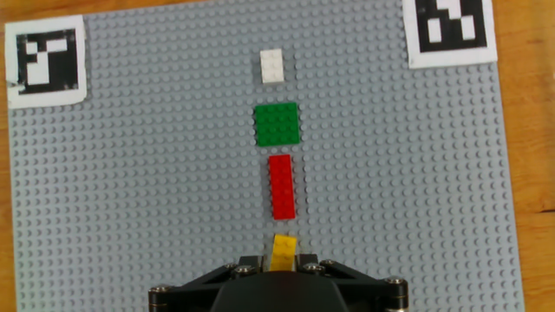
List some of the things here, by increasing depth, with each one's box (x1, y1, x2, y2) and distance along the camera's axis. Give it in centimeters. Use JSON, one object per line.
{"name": "red lego brick", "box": [269, 154, 296, 220], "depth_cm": 28.9}
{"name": "white lego brick", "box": [260, 49, 284, 84], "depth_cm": 29.3}
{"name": "black and white marker", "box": [403, 0, 497, 68], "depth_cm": 29.3}
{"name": "green lego brick", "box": [255, 102, 300, 146], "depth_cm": 29.6}
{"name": "gray lego baseplate", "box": [10, 0, 524, 311], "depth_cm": 30.2}
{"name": "black and white marker", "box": [5, 16, 87, 108], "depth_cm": 31.2}

